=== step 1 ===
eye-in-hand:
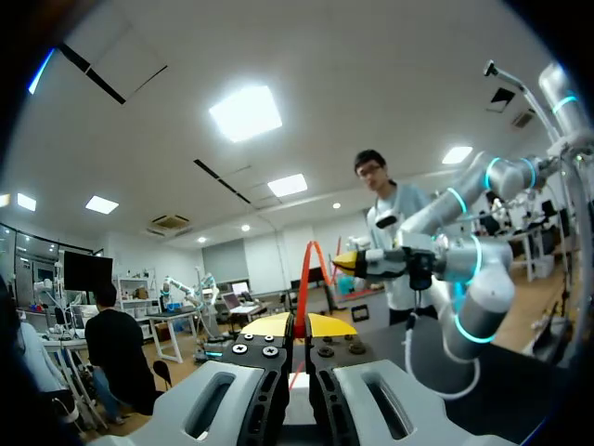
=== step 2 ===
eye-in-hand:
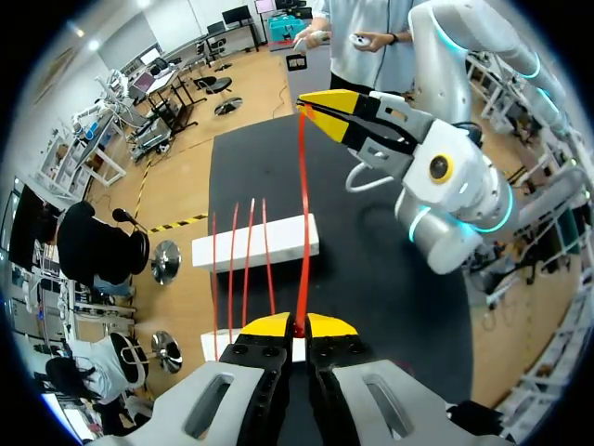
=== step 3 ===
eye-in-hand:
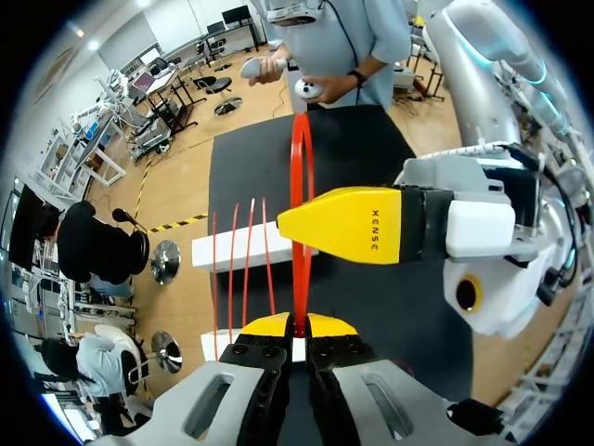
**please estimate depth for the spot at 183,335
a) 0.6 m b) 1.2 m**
b)

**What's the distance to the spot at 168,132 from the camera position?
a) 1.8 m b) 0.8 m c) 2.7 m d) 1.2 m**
a)

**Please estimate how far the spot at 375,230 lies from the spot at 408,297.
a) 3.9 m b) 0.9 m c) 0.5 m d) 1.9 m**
c)

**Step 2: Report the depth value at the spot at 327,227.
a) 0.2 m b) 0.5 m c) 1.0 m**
b)

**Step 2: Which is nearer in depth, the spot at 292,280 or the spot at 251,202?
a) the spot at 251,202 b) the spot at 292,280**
b)

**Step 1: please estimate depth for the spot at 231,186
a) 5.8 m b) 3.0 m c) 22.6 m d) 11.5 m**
b)

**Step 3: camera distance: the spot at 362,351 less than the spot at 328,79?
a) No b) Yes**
b)

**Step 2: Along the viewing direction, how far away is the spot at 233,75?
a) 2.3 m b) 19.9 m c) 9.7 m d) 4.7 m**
a)

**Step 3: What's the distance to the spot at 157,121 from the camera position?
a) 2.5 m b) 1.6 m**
b)

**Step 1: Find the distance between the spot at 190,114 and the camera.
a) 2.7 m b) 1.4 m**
b)

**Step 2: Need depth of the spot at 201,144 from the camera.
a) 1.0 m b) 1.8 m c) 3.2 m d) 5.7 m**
b)

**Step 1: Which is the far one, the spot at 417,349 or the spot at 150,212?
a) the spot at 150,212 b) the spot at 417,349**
a)

